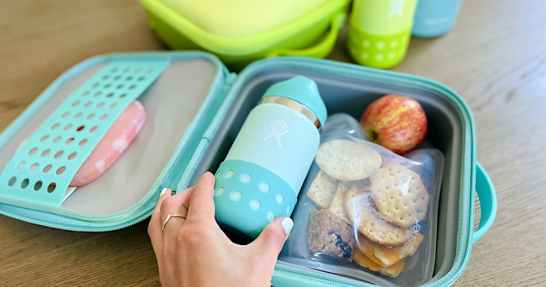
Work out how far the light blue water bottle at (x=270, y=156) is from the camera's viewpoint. Maybe 38.4cm.
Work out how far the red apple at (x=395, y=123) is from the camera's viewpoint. Maybe 44.8cm.
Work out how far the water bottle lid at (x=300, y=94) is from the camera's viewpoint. Maybe 42.4cm.
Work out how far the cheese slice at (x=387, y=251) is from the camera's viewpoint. Maybe 37.6cm.
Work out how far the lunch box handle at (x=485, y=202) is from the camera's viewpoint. Maybe 40.3cm.
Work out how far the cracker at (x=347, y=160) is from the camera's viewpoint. Maybe 42.9cm.
